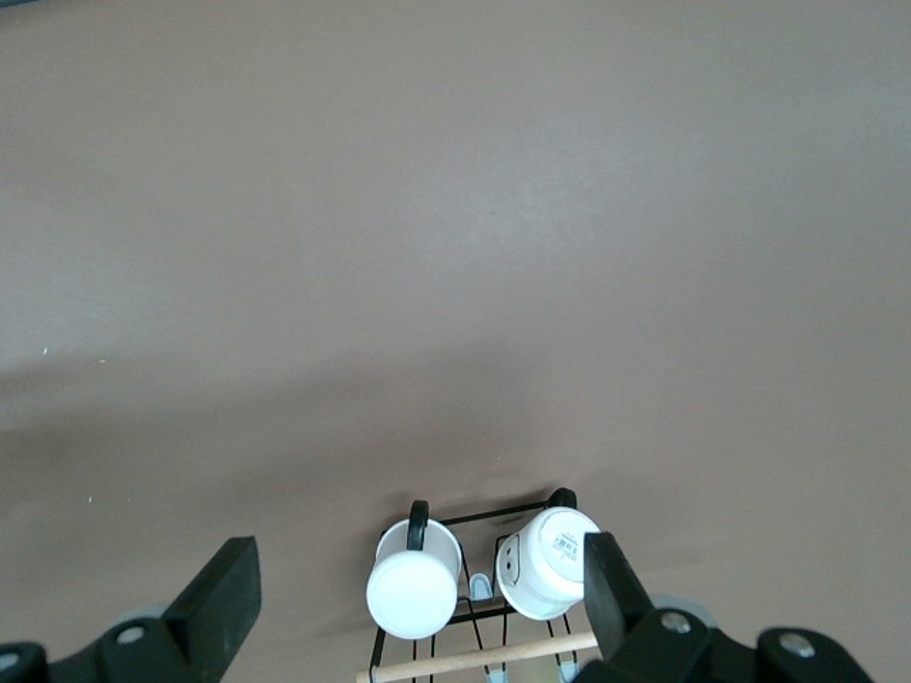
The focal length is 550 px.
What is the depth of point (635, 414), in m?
0.644
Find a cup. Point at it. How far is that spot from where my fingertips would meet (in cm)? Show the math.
Where the fingertips would meet: pixel (422, 544), depth: about 16.4 cm
Cup: pixel (413, 586), depth: about 51.0 cm
Ahead = object depth - fingertip depth = 51.0 - 16.4 = 34.6 cm
Right of the fingertips: about -3.2 cm
Down from the fingertips: about 16.7 cm
Total distance = sqrt(ahead^2 + right^2 + down^2) = sqrt(34.6^2 + (-3.2)^2 + 16.7^2) = 38.6 cm
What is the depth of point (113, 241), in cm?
62.1
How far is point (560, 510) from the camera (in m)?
0.545
